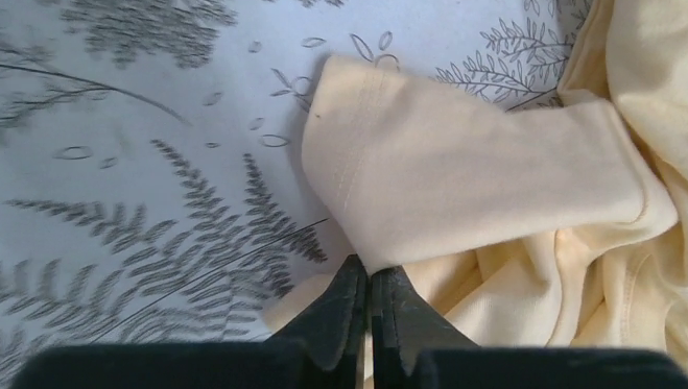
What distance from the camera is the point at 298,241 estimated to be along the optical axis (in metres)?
0.167

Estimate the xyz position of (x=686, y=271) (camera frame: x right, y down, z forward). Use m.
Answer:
(0.134, 0.030, 0.162)

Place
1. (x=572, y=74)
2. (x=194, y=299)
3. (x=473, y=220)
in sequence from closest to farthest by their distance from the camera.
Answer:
(x=473, y=220) < (x=194, y=299) < (x=572, y=74)

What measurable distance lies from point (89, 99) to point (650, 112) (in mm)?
189

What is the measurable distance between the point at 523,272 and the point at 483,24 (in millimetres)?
95

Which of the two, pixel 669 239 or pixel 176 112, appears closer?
pixel 176 112

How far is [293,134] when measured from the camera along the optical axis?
0.158 meters

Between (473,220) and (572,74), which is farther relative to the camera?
(572,74)

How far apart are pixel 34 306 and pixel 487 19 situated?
0.604ft

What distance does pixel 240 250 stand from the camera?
16.2 centimetres

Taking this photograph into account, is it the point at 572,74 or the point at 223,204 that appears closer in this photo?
the point at 223,204

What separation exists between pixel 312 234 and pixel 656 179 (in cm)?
12.9

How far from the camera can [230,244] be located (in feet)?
0.525

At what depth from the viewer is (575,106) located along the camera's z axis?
162 mm

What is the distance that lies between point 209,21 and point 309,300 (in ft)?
0.326

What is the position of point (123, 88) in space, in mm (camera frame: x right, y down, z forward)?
(-66, -32, 141)

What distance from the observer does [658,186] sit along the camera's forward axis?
0.506 feet

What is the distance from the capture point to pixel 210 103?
0.149m

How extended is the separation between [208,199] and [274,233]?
25 millimetres

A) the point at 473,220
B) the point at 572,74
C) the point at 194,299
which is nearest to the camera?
the point at 473,220

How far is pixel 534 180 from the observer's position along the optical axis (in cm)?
14.7

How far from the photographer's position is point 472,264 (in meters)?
0.171

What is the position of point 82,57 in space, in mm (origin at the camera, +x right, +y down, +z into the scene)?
(-75, -39, 137)
